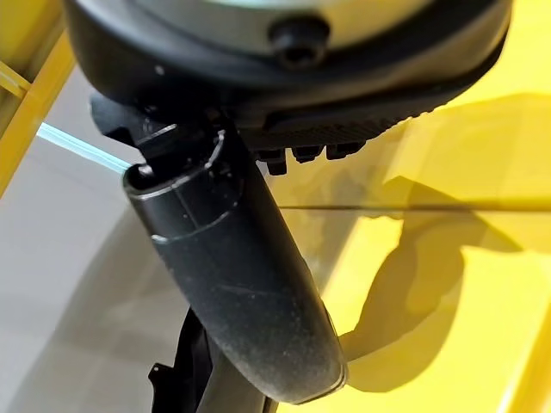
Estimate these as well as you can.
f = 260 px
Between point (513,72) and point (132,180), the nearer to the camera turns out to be point (132,180).
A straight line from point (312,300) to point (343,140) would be 46 mm long.
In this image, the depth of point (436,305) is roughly 88 mm.
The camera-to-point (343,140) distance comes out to 74 mm.
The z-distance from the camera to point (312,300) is 71 mm.
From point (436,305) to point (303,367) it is 50 mm.
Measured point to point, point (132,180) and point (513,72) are 133 mm apart.
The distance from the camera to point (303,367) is 75 mm.
